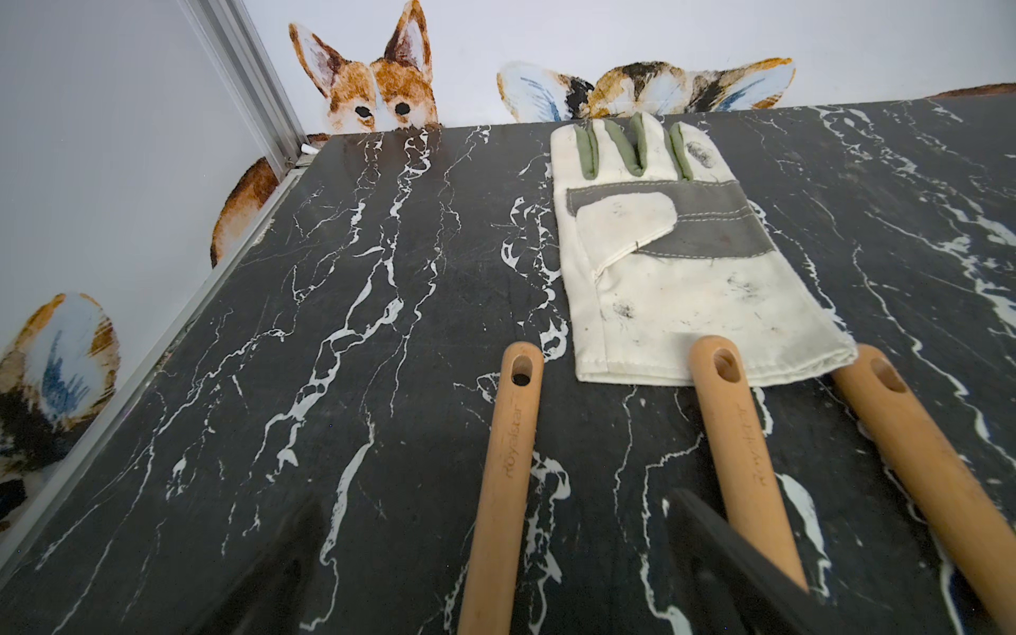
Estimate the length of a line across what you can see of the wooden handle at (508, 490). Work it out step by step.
Physical span ≈ 1.8 cm
Edges: (481, 486), (526, 494)
Apparent span = √((526 − 481)² + (494 − 486)²) = 46 px
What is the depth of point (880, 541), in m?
0.133
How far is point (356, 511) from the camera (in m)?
0.156
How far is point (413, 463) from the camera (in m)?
0.166
